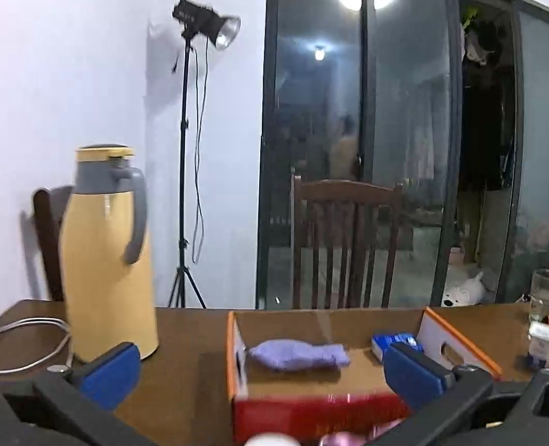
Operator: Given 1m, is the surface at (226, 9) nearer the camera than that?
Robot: No
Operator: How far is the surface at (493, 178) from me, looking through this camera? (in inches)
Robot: Around 98.8in
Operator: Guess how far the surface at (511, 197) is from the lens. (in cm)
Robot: Around 228.8cm
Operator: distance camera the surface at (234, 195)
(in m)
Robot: Around 2.022m
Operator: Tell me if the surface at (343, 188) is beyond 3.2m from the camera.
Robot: No
